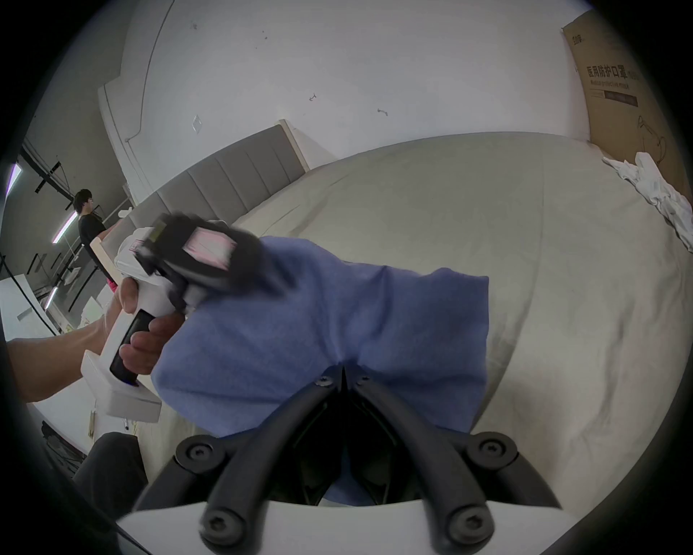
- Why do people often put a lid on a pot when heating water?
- A lid keeps the heat in, so the water boils sooner and less energy is wasted.
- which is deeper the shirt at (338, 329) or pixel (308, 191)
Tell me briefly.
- The farther one is pixel (308, 191).
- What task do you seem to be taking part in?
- A blue piece of cloth is being handled with grippers, perhaps to fold it or spread it out.
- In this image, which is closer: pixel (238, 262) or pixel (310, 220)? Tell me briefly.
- Should be pixel (238, 262).
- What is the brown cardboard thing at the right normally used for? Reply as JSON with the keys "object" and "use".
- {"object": "cardboard box", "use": "packing, storing or shipping goods"}
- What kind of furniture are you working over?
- A bed with a light-coloured sheet
